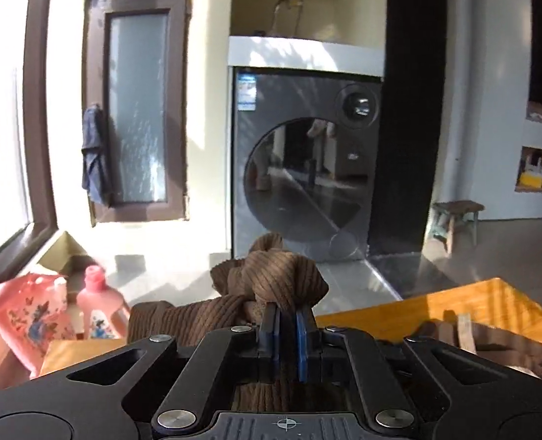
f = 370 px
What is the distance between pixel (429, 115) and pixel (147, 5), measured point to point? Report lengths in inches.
50.3
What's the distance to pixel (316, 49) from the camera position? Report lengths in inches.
53.4
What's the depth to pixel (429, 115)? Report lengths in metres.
1.497
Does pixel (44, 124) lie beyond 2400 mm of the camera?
No
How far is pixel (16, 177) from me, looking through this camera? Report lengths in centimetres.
125.3
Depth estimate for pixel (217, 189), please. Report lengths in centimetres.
149.6
